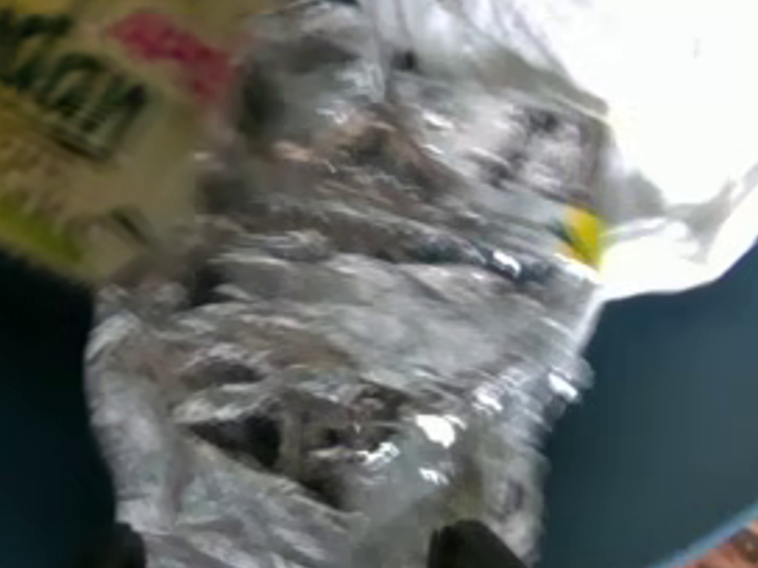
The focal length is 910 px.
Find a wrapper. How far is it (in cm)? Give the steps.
Location: (335, 349)
Opposite edges: (97, 321), (538, 451)
Span in pixels = √((538 − 97)² + (451 − 321)²) = 460 px
Actual span ≈ 5.4 cm
Distance = focal length × actual span ÷ span in pixels = 910 × 5.4 ÷ 460 = 10.7 cm
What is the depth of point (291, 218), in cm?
11.1
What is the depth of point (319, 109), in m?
0.12
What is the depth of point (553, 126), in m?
0.12
